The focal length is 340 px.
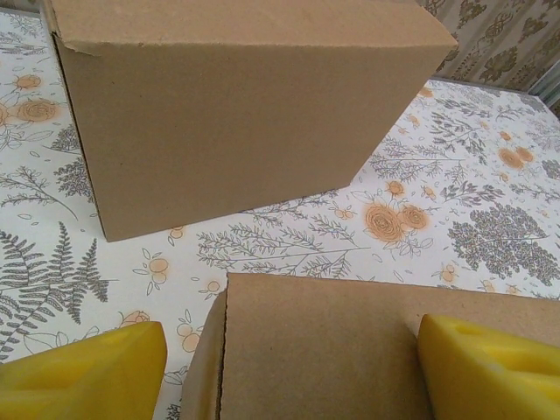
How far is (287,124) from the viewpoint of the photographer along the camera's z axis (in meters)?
0.22

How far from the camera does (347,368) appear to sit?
3.37 inches

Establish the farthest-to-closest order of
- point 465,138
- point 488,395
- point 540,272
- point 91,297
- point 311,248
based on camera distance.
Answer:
point 465,138 > point 540,272 > point 311,248 > point 91,297 > point 488,395

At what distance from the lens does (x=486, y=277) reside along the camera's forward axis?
341mm

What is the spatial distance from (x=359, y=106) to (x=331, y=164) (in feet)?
0.22

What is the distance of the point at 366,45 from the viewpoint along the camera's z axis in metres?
0.19

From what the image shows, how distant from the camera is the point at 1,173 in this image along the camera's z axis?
25.5cm

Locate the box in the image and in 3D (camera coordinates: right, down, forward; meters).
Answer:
(324, 351), at (0.011, 0.036, 0.087)

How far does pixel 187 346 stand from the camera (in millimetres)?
226

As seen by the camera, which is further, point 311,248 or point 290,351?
point 311,248

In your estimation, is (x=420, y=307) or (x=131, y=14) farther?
(x=131, y=14)

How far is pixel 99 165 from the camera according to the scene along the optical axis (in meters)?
0.18

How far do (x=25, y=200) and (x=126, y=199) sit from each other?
9.6cm

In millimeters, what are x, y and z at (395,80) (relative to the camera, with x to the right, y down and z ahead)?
(77, -89, 232)

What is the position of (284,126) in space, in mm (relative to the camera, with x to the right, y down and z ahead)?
(1, -54, 220)

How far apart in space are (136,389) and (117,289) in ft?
0.57

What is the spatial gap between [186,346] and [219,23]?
0.633 ft

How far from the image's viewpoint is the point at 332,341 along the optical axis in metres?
0.09
